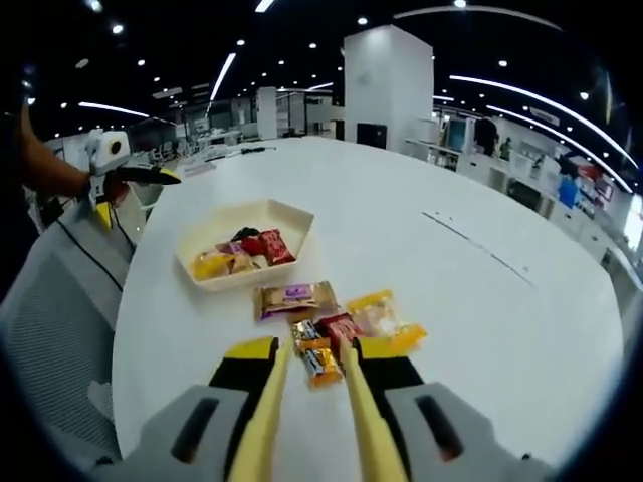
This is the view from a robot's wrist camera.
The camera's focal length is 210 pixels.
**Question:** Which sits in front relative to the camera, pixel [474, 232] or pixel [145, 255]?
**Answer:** Pixel [145, 255]

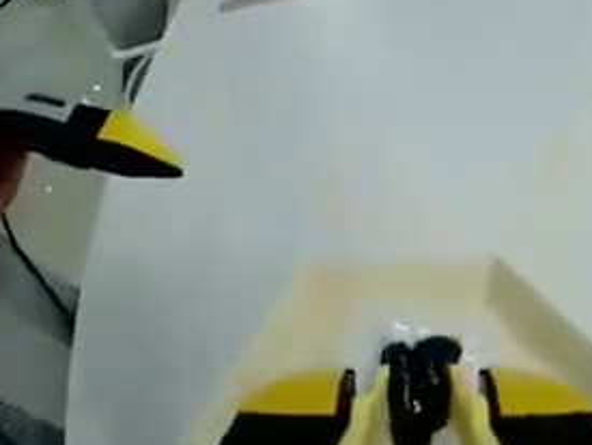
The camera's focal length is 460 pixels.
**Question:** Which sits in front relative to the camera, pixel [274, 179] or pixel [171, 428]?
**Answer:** Pixel [171, 428]

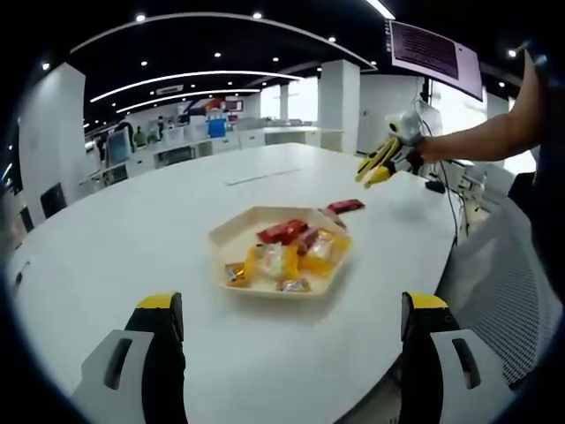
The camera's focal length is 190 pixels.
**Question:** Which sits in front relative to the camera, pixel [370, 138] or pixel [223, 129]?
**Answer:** Pixel [223, 129]

